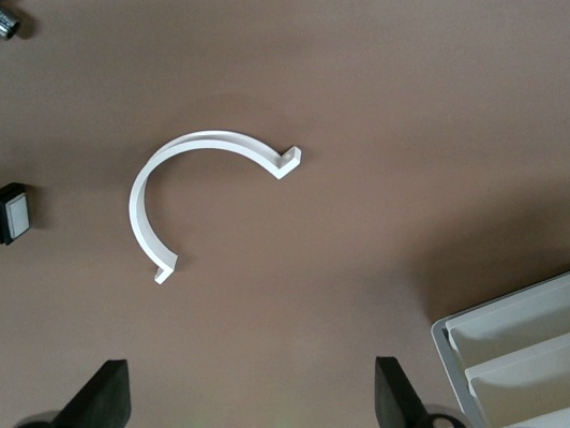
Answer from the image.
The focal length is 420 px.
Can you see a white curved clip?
yes

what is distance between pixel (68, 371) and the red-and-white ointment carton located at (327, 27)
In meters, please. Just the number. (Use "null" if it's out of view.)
null

